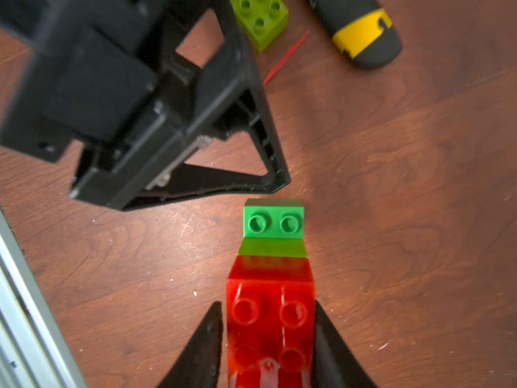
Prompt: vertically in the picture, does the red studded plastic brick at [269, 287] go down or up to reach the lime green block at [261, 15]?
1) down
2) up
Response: 2) up

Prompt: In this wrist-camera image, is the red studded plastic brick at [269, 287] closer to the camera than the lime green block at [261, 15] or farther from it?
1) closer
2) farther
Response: 1) closer

